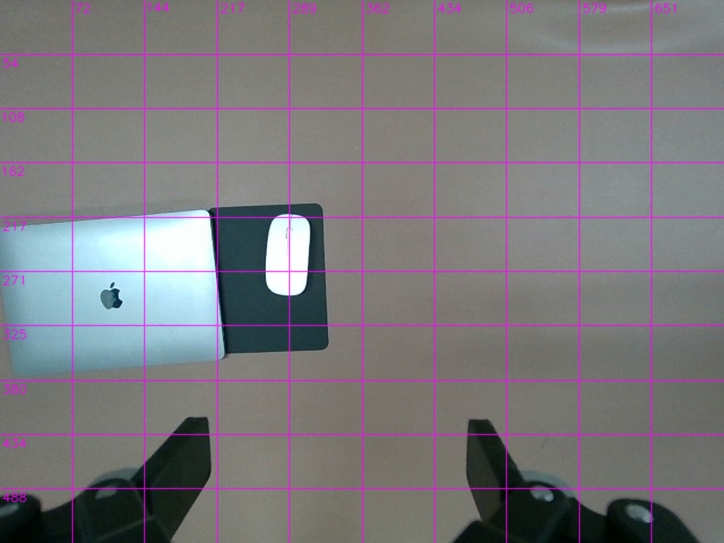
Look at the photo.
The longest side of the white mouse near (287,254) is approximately 4 in.
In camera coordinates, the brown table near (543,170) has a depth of 24 in.
